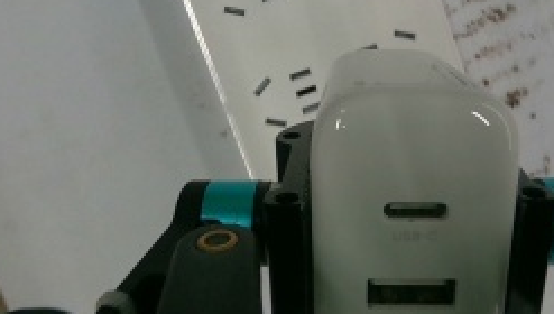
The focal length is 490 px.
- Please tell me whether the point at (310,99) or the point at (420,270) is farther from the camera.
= point at (310,99)
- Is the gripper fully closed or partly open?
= Partly open
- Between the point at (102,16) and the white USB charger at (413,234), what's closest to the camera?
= white USB charger at (413,234)
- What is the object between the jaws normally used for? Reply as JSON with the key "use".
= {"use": "charging electronic devices"}
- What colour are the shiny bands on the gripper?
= Teal
